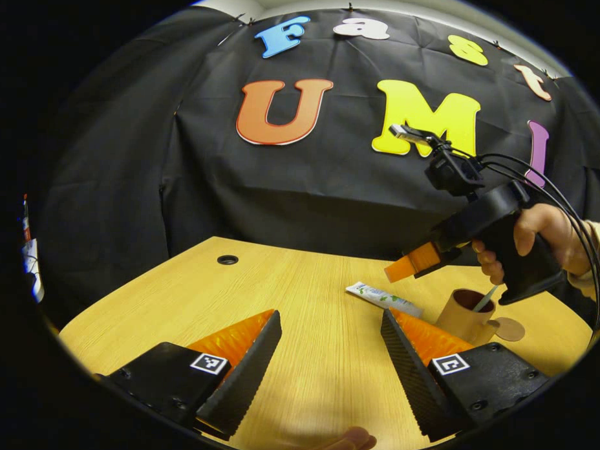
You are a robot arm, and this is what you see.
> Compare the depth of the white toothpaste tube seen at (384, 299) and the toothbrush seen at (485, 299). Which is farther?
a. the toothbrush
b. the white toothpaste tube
b.
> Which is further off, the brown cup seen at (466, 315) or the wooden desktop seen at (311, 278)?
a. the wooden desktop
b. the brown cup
a.
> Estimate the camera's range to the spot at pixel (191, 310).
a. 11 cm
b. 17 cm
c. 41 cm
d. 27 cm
d.
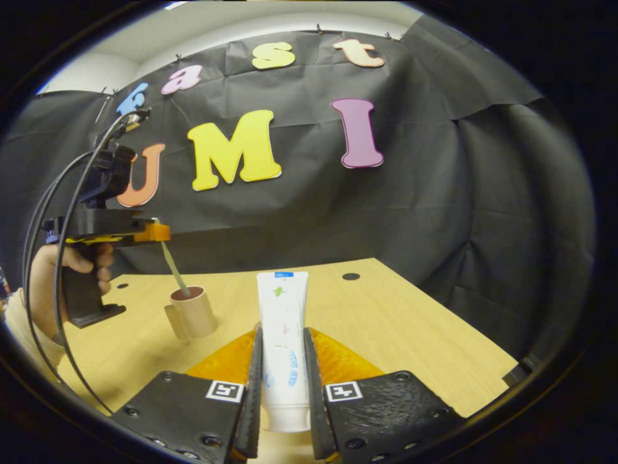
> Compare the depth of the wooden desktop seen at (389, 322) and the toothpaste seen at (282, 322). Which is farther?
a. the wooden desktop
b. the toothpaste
a.
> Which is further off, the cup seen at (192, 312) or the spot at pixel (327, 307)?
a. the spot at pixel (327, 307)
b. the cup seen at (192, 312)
a.
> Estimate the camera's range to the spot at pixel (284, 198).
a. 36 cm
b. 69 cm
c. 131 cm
b.
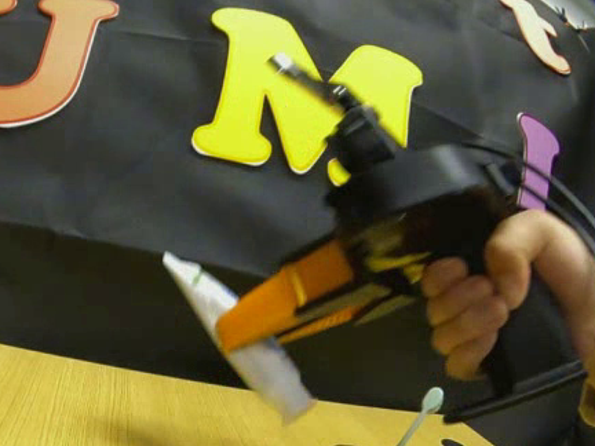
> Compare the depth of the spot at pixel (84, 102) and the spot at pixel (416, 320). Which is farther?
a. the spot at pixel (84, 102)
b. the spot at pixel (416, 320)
b.
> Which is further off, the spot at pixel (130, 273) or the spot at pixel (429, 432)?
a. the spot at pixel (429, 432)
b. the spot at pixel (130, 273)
a.
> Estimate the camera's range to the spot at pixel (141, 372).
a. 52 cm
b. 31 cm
a.
